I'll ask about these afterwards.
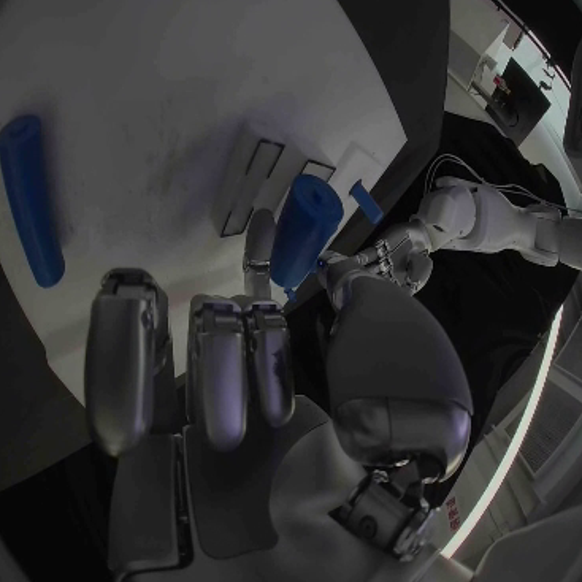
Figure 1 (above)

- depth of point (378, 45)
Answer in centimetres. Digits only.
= 9.7
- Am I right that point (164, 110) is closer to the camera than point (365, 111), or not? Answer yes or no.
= yes
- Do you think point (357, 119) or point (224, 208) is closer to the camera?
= point (224, 208)
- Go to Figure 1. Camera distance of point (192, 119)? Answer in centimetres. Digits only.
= 6.9
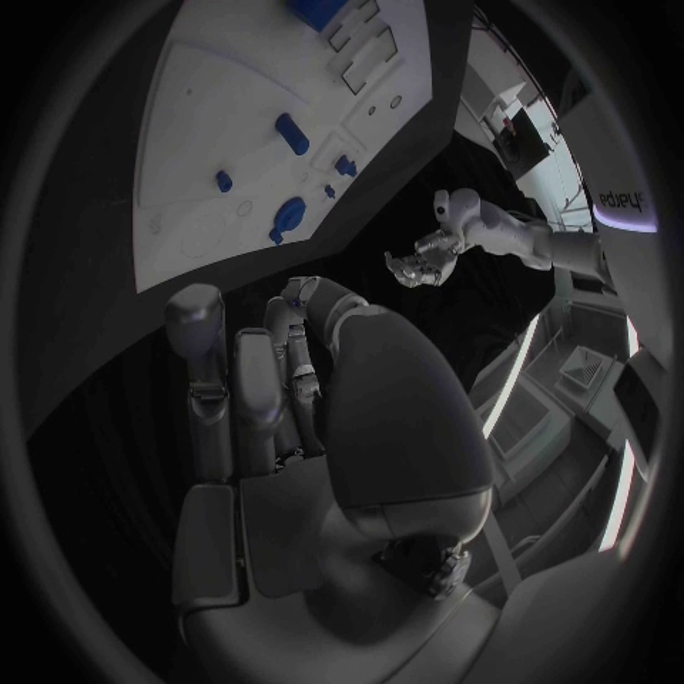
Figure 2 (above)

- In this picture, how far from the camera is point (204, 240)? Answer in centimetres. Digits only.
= 18.9
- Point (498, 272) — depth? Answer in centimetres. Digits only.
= 103.0
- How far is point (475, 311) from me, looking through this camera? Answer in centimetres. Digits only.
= 106.4
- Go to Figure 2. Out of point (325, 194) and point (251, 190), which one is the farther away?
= point (325, 194)
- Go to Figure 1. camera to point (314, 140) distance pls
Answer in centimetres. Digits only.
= 13.1
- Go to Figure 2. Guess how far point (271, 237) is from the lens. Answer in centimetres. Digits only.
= 30.8
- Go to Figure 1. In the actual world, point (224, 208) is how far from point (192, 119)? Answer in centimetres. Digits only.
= 4.7
